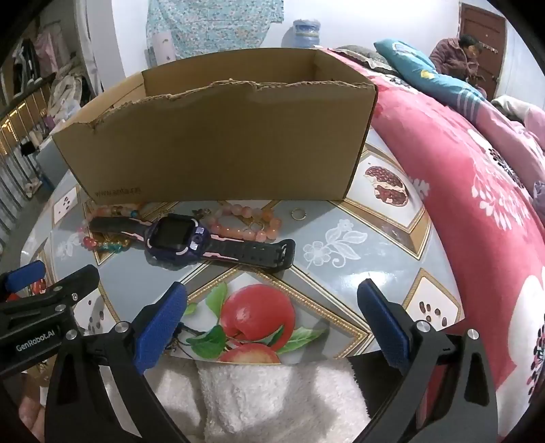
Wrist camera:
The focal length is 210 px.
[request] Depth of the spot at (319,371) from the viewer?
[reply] About 12 centimeters from the camera.
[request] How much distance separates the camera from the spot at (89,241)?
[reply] About 17 centimeters.
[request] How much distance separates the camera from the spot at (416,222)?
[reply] 19 centimeters, roughly.
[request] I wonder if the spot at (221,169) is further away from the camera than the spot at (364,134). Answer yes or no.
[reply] yes
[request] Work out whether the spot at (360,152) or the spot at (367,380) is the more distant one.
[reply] My answer is the spot at (360,152).
